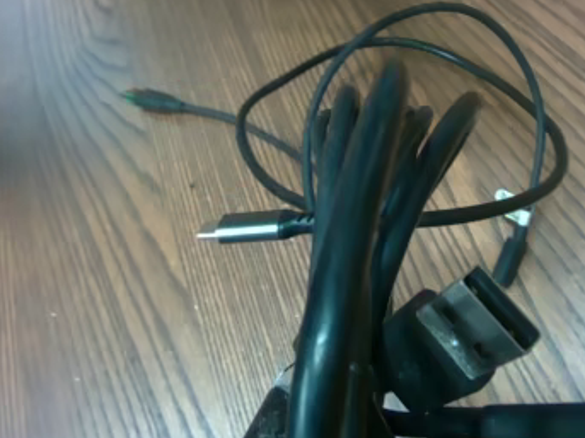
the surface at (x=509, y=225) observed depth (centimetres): 24.7
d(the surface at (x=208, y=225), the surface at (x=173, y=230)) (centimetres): 2.5
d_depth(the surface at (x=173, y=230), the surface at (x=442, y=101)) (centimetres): 4.6
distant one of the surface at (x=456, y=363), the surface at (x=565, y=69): surface at (x=565, y=69)
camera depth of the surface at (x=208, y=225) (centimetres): 32.1
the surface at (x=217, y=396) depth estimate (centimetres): 27.9
